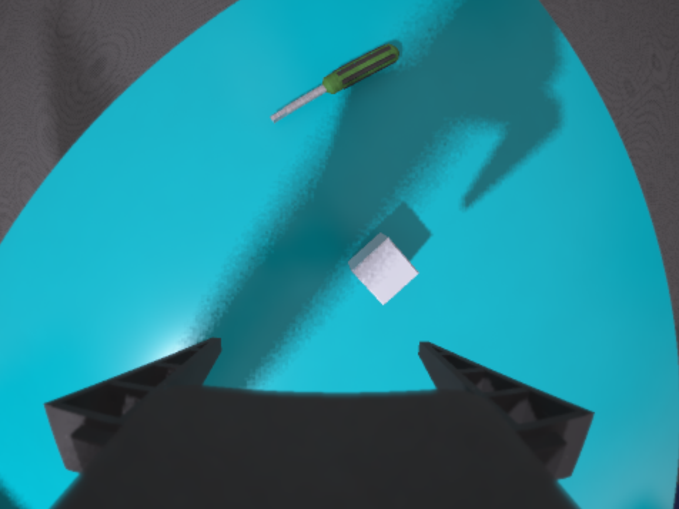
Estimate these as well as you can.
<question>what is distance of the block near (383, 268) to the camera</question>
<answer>Roughly 194 mm</answer>
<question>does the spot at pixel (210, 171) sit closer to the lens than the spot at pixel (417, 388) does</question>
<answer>Yes</answer>
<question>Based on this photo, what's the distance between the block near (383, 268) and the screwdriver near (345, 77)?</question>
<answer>Roughly 114 mm</answer>
